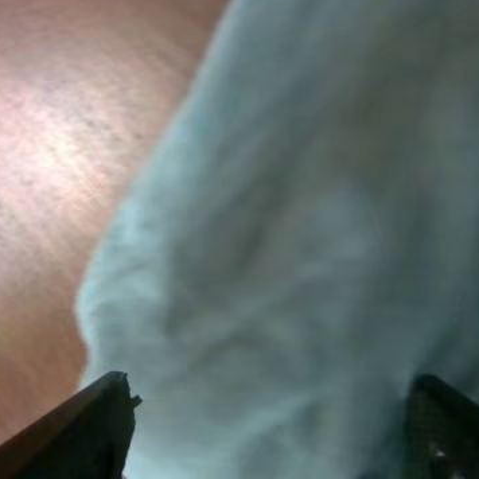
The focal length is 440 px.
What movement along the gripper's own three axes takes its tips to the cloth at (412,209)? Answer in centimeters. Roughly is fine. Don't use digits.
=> Right: four centimetres / up: three centimetres / forward: four centimetres
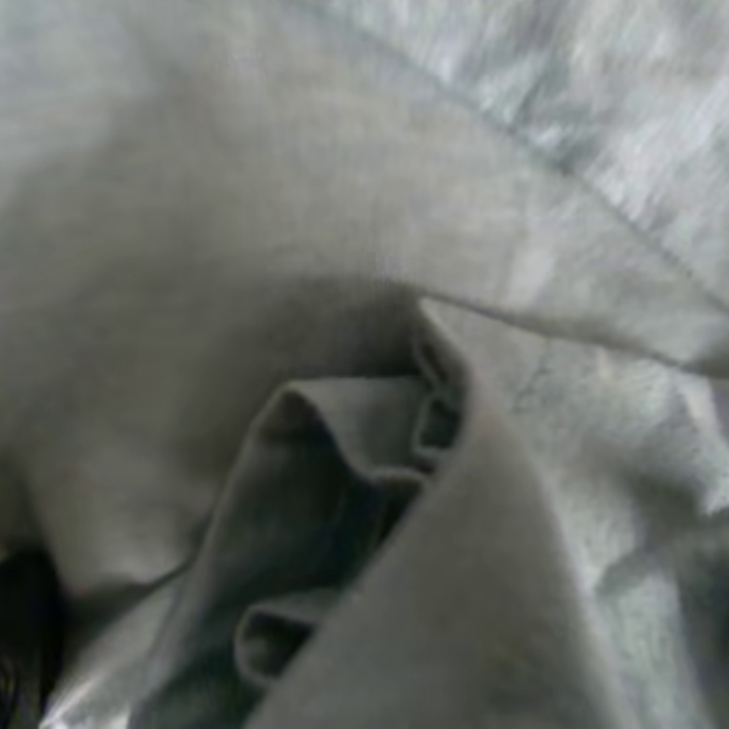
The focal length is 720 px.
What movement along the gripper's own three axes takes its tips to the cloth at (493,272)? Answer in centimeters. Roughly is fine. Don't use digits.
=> Right: one centimetre / up: three centimetres / forward: three centimetres
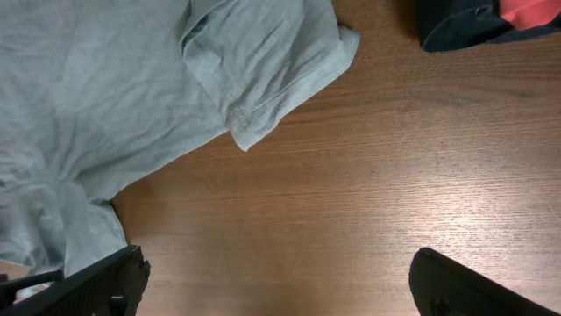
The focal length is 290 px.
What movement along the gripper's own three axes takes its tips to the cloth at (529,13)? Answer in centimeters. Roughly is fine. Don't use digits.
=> Right: sixteen centimetres / up: eight centimetres / forward: thirteen centimetres
